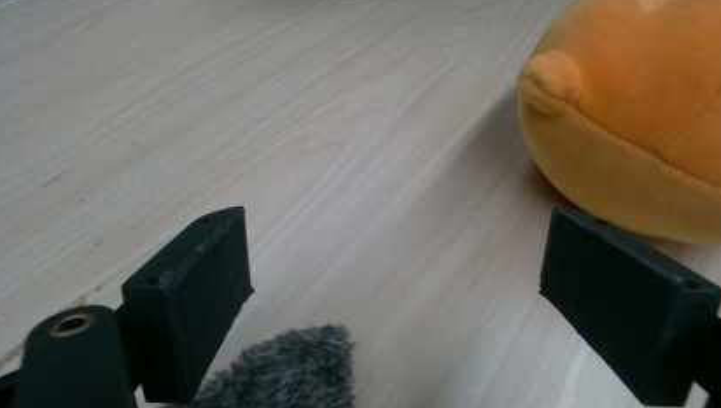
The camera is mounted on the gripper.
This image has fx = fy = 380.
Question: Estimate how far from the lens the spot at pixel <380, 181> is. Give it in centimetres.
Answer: 20.8 centimetres.

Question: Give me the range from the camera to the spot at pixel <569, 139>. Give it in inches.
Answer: 5.8 inches.

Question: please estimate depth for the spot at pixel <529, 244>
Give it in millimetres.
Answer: 182 millimetres.

